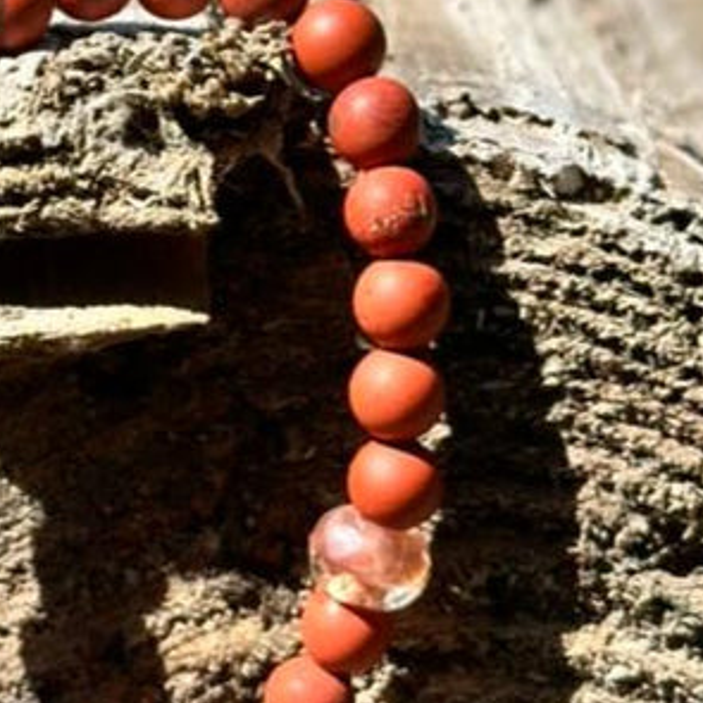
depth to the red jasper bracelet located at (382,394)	8 inches
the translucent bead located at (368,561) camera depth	8 inches
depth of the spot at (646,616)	8 inches
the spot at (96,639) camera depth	9 inches
